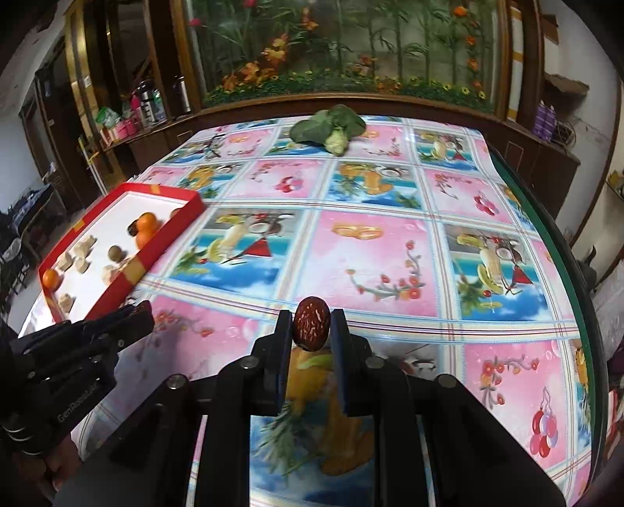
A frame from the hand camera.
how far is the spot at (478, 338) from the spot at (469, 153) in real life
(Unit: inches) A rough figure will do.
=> About 15 in apart.
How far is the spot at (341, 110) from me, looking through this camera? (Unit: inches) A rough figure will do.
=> Maybe 14 in.
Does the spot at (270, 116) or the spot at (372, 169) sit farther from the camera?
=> Probably the spot at (270, 116).
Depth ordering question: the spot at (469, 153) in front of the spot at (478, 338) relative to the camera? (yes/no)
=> No.
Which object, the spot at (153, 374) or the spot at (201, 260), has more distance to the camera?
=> The farther one is the spot at (201, 260).
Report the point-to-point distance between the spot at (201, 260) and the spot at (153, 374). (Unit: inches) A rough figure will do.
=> About 5 in apart.
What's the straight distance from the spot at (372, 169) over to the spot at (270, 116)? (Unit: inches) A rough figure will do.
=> I'd say 41 in.
